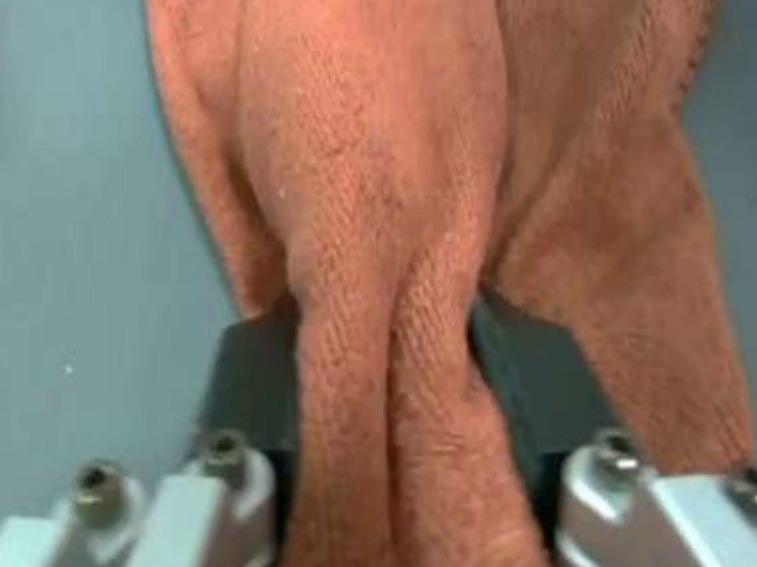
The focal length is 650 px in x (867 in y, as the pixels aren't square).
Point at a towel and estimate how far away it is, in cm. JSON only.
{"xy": [385, 122], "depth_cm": 11.2}
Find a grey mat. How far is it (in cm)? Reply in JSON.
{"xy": [52, 240], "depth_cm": 15.5}
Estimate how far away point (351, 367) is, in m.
0.10
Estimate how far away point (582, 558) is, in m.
0.08
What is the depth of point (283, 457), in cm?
9.0
